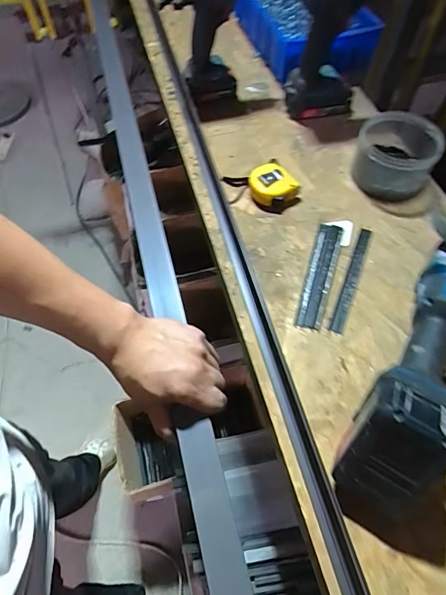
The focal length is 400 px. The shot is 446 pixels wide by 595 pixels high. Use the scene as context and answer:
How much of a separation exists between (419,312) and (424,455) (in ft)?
0.576

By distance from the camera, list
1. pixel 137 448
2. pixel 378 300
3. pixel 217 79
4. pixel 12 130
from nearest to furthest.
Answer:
pixel 378 300
pixel 217 79
pixel 137 448
pixel 12 130

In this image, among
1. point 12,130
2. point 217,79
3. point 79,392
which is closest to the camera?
point 217,79

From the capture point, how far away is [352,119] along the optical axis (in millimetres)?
717

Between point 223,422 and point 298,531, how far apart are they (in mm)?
421

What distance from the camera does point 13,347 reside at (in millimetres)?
1511

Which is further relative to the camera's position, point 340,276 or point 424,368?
point 340,276

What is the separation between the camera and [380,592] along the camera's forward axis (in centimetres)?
37.9

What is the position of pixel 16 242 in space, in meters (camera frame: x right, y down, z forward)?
(-0.175, -0.047, 0.334)

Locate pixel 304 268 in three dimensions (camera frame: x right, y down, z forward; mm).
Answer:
(112, -41, 549)

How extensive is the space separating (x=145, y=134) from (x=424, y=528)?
1420 mm

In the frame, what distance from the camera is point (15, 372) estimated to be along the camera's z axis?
4.883 feet

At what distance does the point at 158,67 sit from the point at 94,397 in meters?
1.051

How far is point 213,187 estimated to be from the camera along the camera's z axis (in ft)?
2.051

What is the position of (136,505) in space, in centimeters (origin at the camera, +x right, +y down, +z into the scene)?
(-25.6, 61.4, 121.1)

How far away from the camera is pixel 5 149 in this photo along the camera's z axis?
2063 mm

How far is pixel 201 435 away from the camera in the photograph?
1.357 ft

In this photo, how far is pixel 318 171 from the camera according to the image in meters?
0.639

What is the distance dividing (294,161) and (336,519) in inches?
19.89

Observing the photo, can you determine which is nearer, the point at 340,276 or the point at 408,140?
the point at 340,276

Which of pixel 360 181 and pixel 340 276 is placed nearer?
pixel 340 276

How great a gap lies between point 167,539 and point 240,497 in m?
0.535

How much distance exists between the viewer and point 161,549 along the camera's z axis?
3.831 feet
